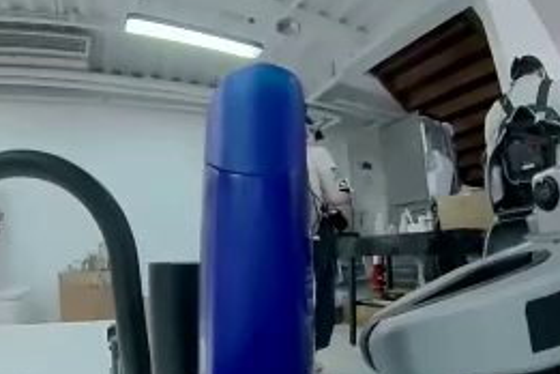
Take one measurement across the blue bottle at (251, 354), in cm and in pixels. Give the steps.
Real size ≈ 2.8 cm
Opposite edges: (203, 355), (312, 353)
Size in pixels = sqrt((312 - 203)^2 + (355 - 353)^2) = 109 px
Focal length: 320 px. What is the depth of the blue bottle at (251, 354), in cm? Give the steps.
Distance from the camera = focal length * real size / size in pixels = 320 * 2.8 / 109 = 8.2 cm
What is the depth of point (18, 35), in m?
2.164
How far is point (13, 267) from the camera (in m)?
2.680
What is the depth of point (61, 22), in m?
2.101
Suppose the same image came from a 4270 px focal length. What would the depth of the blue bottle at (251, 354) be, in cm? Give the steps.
Distance from the camera = focal length * real size / size in pixels = 4270 * 2.8 / 109 = 109.7 cm
